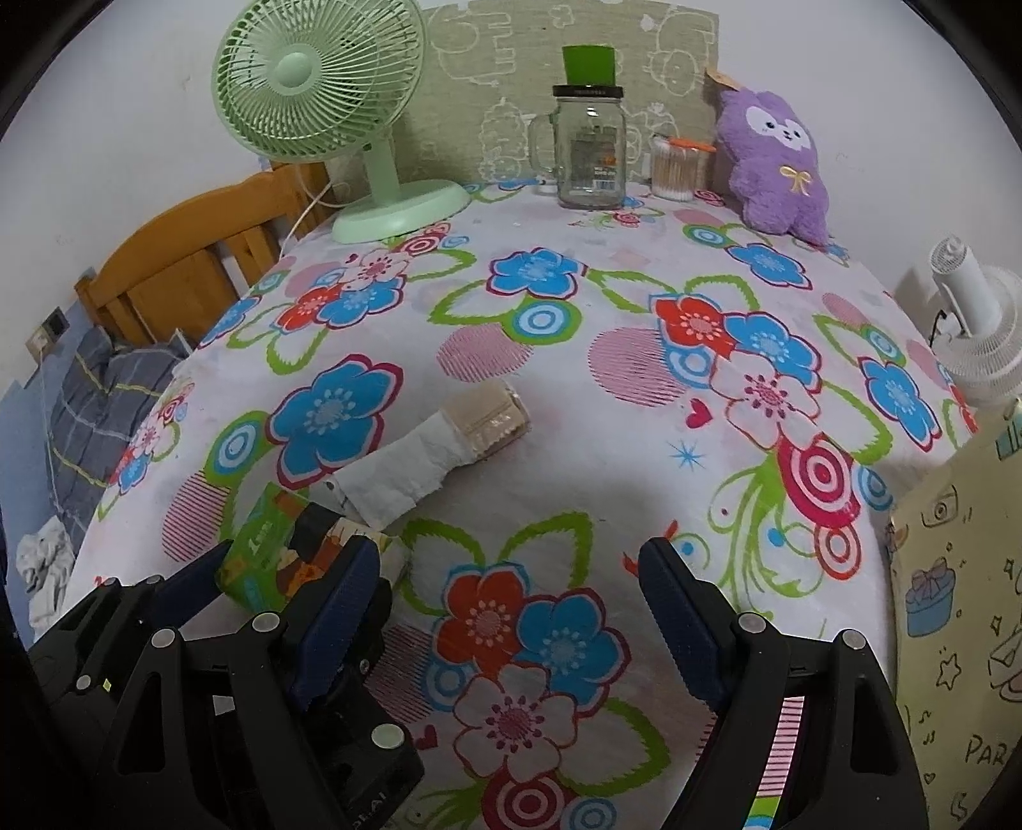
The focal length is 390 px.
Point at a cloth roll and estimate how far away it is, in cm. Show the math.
Location: (435, 457)
Endpoints: (344, 510), (519, 397)
Span in pixels = sqrt((519 - 344)^2 + (510 - 397)^2) = 208 px
Physical span ≈ 8.7 cm
Depth = focal length * physical span / span in pixels = 390 * 8.7 / 208 = 16.3 cm
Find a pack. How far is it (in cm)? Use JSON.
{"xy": [282, 562], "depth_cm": 12.4}
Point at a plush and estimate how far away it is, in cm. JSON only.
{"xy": [777, 170], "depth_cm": 27.4}
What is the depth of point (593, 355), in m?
0.208
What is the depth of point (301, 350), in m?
0.245
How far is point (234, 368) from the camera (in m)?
0.249
